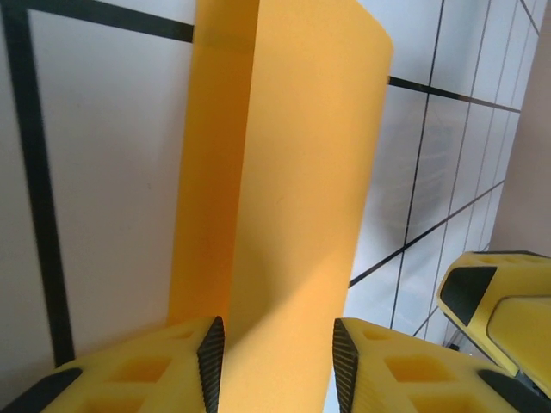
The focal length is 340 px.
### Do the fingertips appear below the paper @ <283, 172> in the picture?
Yes.

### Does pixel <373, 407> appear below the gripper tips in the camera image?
Yes.

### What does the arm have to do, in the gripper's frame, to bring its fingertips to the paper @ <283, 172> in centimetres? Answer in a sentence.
The fingertips will meet the paper @ <283, 172> after a gripper-frame move of 0.1 centimeters right, 3.6 centimeters up and 2.9 centimeters forward.

